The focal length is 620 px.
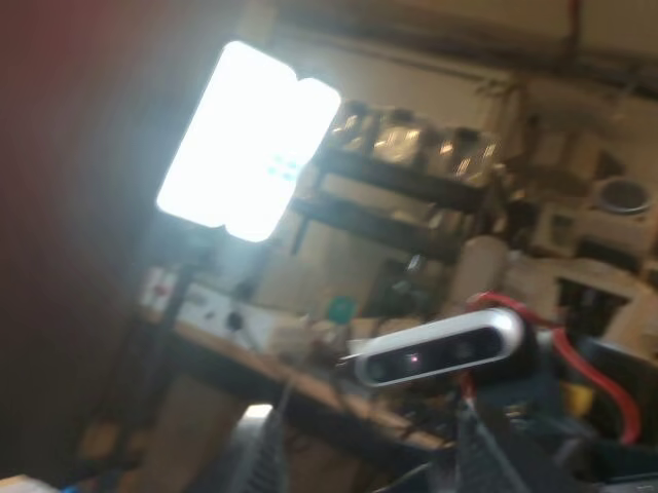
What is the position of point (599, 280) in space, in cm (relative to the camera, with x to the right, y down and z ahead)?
(57.3, 5.0, 140.0)

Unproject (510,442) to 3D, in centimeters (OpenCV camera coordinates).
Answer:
(2.3, 2.6, 8.8)

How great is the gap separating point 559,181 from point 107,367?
46.28 inches

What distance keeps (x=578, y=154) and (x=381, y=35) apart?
0.62 meters

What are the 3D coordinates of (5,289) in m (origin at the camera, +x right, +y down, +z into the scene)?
(-0.425, 0.039, 0.797)

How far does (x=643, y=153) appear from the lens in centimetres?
162.3

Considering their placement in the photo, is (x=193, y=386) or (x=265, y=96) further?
(x=193, y=386)

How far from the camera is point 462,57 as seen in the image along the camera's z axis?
1709 mm

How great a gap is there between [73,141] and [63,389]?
1.340 feet

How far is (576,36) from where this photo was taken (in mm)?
1571

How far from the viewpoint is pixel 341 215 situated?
1.53 m

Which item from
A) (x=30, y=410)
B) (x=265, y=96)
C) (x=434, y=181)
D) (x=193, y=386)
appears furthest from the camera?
(x=434, y=181)

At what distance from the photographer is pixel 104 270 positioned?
3.038 ft

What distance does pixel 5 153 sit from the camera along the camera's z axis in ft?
2.32

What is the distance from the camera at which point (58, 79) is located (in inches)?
28.02

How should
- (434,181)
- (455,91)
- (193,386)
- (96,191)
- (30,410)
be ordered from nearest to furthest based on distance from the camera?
(96,191) → (30,410) → (193,386) → (434,181) → (455,91)

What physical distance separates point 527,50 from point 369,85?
0.43 meters

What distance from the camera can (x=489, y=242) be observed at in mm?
1400

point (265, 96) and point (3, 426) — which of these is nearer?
point (265, 96)

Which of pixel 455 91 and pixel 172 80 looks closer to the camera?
pixel 172 80

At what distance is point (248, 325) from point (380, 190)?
0.54 meters

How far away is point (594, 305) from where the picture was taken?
1.40 meters

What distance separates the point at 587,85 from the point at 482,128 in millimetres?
287
